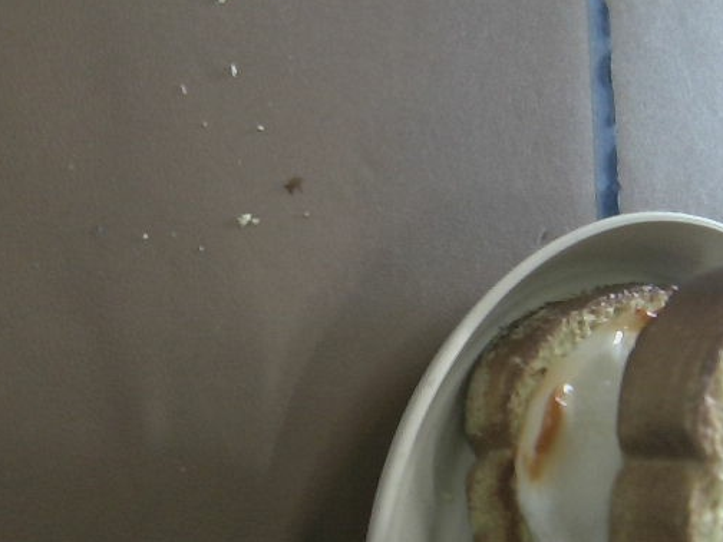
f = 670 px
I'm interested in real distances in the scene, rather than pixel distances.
pixel 115,317–pixel 703,321 distance:
13 centimeters
pixel 703,321 camera depth:
13 centimeters
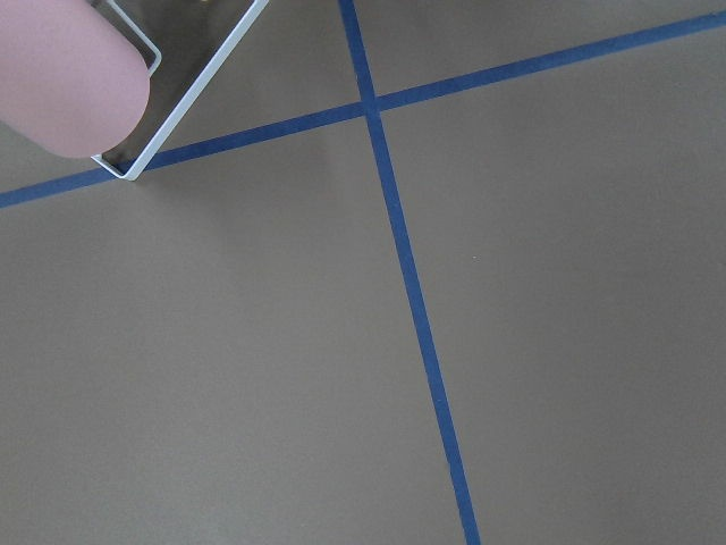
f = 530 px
pixel 217,199–pixel 155,60 distance:
10 centimeters
pixel 244,151 camera depth:
36 centimeters
